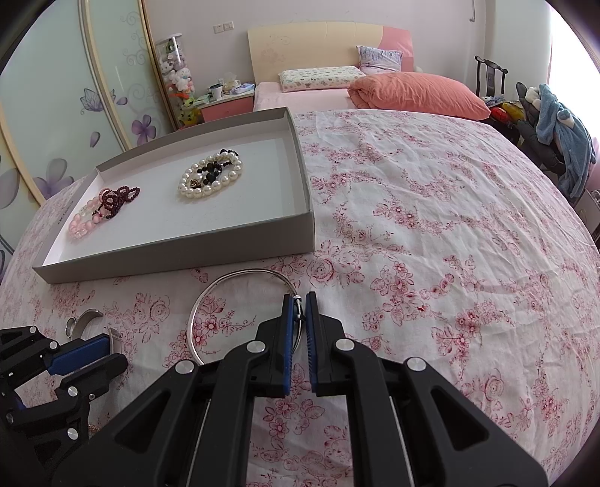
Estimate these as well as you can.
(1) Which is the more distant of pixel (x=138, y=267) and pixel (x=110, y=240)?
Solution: pixel (x=110, y=240)
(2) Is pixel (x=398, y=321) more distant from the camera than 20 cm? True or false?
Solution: false
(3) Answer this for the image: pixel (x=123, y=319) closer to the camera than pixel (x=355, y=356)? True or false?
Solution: false
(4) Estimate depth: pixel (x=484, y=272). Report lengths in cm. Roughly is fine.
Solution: 13
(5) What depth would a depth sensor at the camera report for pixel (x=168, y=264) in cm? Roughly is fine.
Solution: 14
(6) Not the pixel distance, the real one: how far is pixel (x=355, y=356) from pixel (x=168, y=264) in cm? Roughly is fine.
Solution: 13
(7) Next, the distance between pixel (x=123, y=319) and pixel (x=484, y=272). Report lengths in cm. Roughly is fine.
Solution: 26
